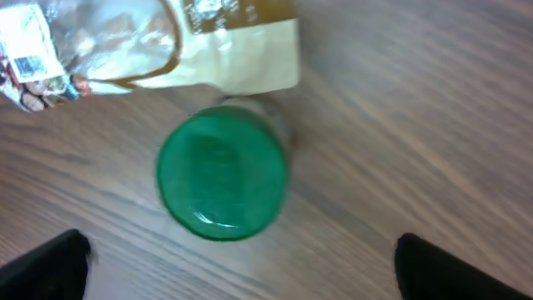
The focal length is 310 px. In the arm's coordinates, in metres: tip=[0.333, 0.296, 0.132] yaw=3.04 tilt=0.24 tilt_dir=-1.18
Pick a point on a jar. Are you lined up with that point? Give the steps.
Jar: at (223, 185)
Going straight down, the gripper lands at: (262, 184)
Gap right in the image ≈ -0.019 m
Gap up in the image ≈ -0.002 m
Image right, in the arm's axes = (cos(yaw), sin(yaw)) = (cos(3.04), sin(3.04)) = (-0.995, 0.101)
Image up, in the arm's axes = (-sin(yaw), cos(yaw)) = (-0.101, -0.995)
Move = gap right × image right + gap up × image up = -0.019 × (-0.995, 0.101) + (-0.002) × (-0.101, -0.995) = (0.019, 0.000) m
Target = tip + move = (0.333, 0.296) + (0.019, 0.000) = (0.352, 0.296) m
Distance to move = √(0.019² + 0.000²) = 0.019 m
Lined up (within 0.02 m)? 0.019 < 0.02, so yes
